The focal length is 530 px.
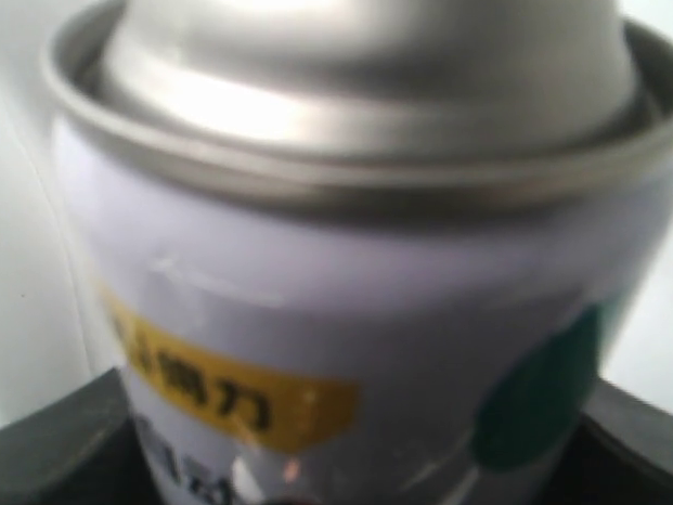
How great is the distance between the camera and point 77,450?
0.234ft

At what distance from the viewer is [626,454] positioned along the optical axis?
2.90 inches

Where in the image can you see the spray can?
[350,314]

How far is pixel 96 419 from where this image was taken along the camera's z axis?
3.02 inches

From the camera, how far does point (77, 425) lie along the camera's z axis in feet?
0.247
